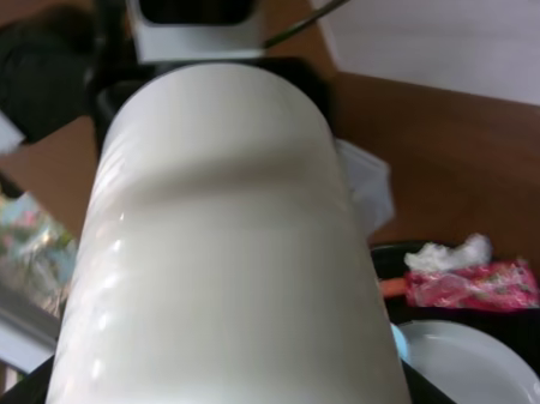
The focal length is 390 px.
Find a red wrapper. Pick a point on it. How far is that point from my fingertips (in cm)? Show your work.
Where the fingertips would meet: pixel (216, 358), depth ≈ 9.5 cm
Red wrapper: pixel (461, 285), depth ≈ 45.5 cm
Ahead = object depth − fingertip depth = 45.5 − 9.5 = 36.0 cm
Right of the fingertips ≈ 28.8 cm
Down from the fingertips ≈ 4.9 cm
Distance = √(ahead² + right² + down²) = √(36.0² + 28.8² + 4.9²) = 46.4 cm
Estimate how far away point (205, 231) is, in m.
0.064
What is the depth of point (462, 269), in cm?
46.0
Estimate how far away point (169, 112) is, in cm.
8.8
